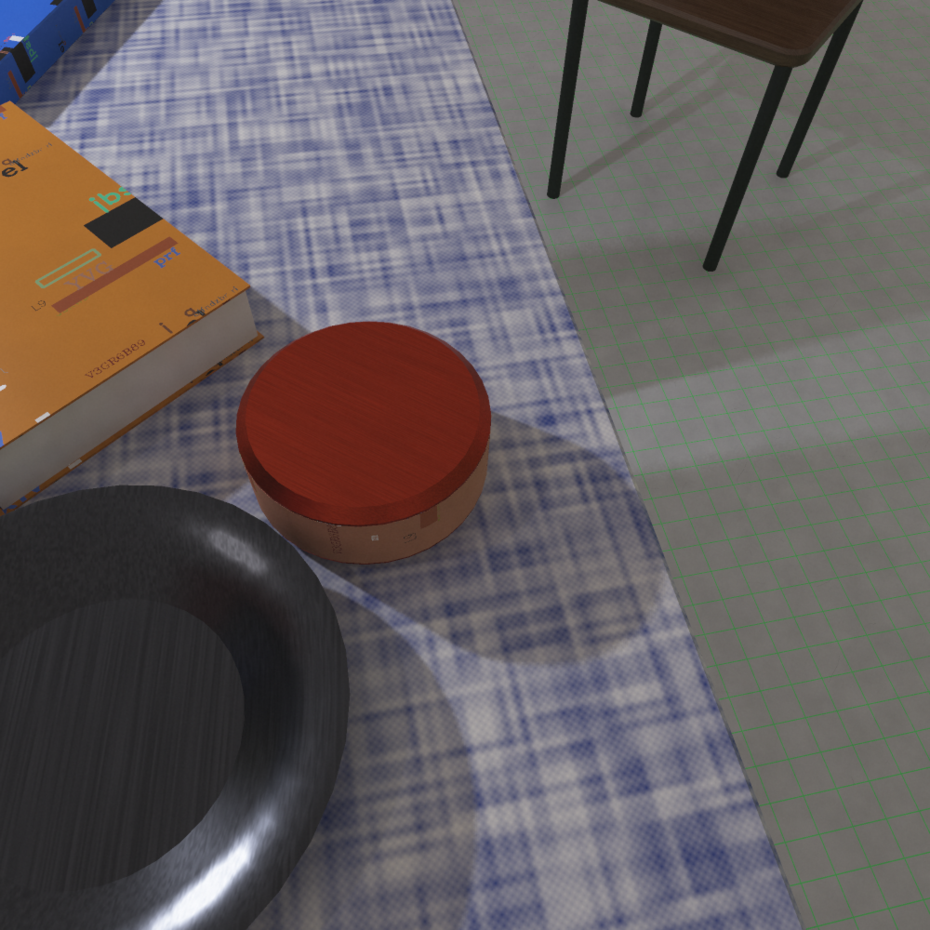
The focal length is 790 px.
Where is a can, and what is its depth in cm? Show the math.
Pixel: (365, 441)
Opposite edges: (236, 434), (488, 450)
Size in pixels = √((488 - 236)² + (450 - 434)²) = 253 px
Real size ≈ 8.2 cm
Depth = focal length × real size / size in pixels = 790 × 8.2 / 253 = 25.6 cm
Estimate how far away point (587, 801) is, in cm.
23.0
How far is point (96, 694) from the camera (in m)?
0.24
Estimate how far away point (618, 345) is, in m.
1.51
